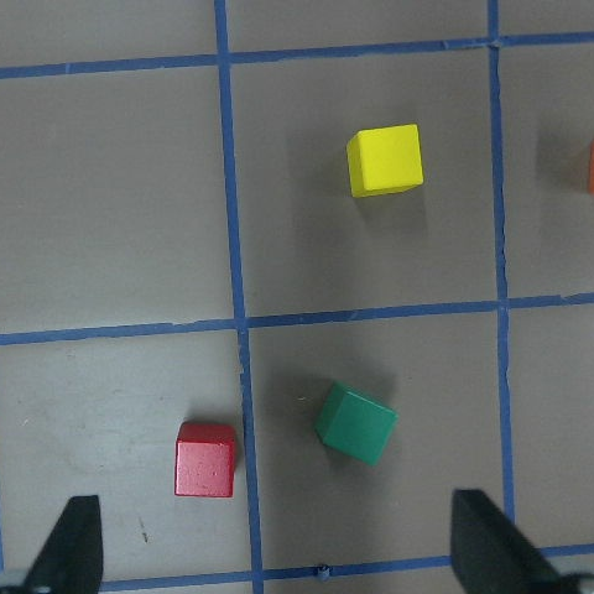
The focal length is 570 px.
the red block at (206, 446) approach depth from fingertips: 307 mm.
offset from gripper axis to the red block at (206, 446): Left: 33 mm and down: 100 mm.
